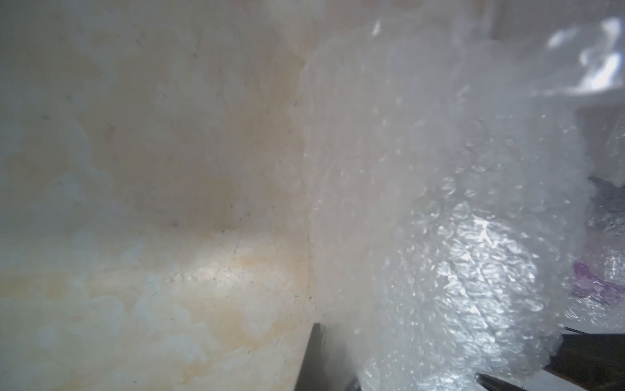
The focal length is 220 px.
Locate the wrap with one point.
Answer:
(456, 237)

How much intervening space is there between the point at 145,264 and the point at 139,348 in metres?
0.045

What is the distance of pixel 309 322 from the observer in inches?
6.53

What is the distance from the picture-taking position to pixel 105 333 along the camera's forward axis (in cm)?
10.4

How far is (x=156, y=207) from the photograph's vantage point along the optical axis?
0.101 m

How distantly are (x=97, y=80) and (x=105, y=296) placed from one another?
3.41 inches

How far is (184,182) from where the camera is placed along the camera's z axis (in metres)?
0.103

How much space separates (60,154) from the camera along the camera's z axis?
8.2 centimetres

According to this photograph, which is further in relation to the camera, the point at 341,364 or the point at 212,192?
the point at 212,192

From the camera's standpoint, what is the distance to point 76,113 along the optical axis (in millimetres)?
81

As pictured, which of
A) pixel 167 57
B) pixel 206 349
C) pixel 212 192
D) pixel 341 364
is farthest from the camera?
pixel 206 349

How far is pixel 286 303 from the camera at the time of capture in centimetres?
15.1

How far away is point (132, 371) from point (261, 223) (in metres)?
0.097

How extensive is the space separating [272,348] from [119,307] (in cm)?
9.6

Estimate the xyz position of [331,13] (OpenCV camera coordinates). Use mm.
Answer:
(9, -91, 114)

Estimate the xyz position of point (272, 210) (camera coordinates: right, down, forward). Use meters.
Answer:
(-0.025, 0.006, 0.128)

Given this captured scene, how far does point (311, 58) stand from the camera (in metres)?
0.116

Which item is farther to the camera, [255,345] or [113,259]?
[255,345]
